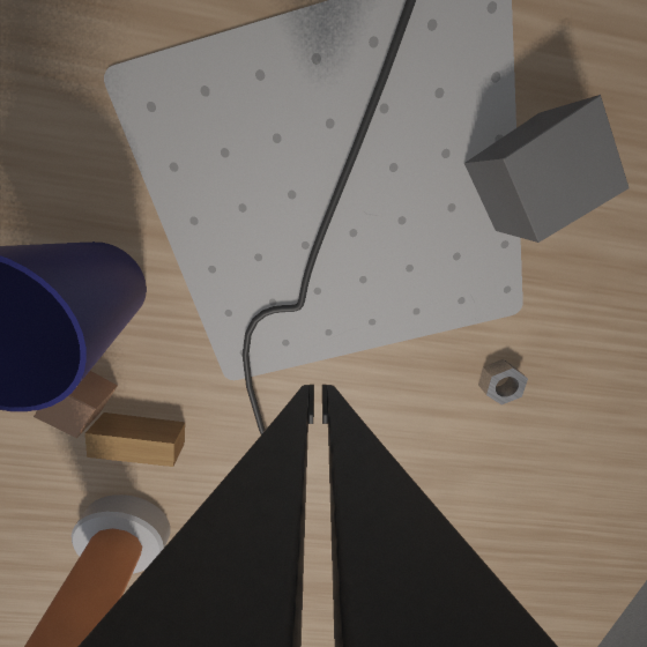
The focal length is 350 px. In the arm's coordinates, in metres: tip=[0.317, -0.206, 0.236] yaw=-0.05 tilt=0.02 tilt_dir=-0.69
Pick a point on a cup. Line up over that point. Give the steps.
Cup: pixel (45, 328)
Where the gripper would land: (314, 274)
Offset right in the picture ≈ -0.190 m
Offset up in the picture ≈ -0.030 m
Picture right, in the arm's axes = (cos(yaw), sin(yaw)) = (cos(-0.05), sin(-0.05)) = (0.999, -0.050)
Picture up, in the arm's axes = (-sin(yaw), cos(yaw)) = (0.050, 0.999)
Move = offset right × picture right + offset up × picture up = -0.190 × (0.999, -0.050) + (-0.030) × (0.050, 0.999) = (-0.191, -0.020) m
New position = tip + move = (0.317, -0.206) + (-0.191, -0.020) = (0.126, -0.226) m
Distance to move = √((-0.191)² + (-0.020)²) = 0.192 m
Lined up before moving (within 0.02 m)? 0.192 ≥ 0.02, so no
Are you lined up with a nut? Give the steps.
Nut: pixel (506, 388)
Where the gripper would land: (314, 274)
Offset right in the picture ≈ 0.172 m
Offset up in the picture ≈ -0.103 m
Picture right, in the arm's axes = (cos(yaw), sin(yaw)) = (cos(-0.05), sin(-0.05)) = (0.999, -0.050)
Picture up, in the arm's axes = (-sin(yaw), cos(yaw)) = (0.050, 0.999)
Move = offset right × picture right + offset up × picture up = 0.172 × (0.999, -0.050) + (-0.103) × (0.050, 0.999) = (0.167, -0.111) m
New position = tip + move = (0.317, -0.206) + (0.167, -0.111) = (0.484, -0.317) m
Distance to move = √(0.167² + (-0.111)²) = 0.201 m
Lined up (within 0.02 m)? 0.201 ≥ 0.02, so no
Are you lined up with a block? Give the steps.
Block: pixel (549, 170)
Where the gripper would land: (314, 274)
Offset right in the picture ≈ 0.133 m
Offset up in the picture ≈ 0.076 m
Picture right, in the arm's axes = (cos(yaw), sin(yaw)) = (cos(-0.05), sin(-0.05)) = (0.999, -0.050)
Picture up, in the arm's axes = (-sin(yaw), cos(yaw)) = (0.050, 0.999)
Move = offset right × picture right + offset up × picture up = 0.133 × (0.999, -0.050) + 0.076 × (0.050, 0.999) = (0.137, 0.069) m
New position = tip + move = (0.317, -0.206) + (0.137, 0.069) = (0.454, -0.137) m
Distance to move = √(0.137² + 0.069²) = 0.153 m
Lined up (within 0.02 m)? 0.153 ≥ 0.02, so no
